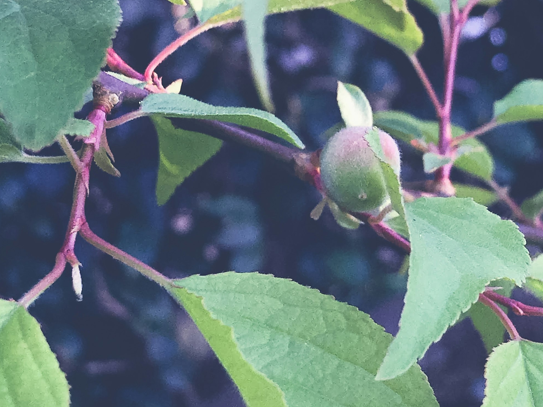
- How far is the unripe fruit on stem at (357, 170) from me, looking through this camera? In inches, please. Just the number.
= 5.8
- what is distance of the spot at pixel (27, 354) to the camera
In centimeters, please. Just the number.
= 12.9
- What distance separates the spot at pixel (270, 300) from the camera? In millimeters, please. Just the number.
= 141
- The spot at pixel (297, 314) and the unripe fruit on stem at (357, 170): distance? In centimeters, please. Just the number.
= 2.6
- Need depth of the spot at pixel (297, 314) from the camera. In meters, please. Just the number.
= 0.140
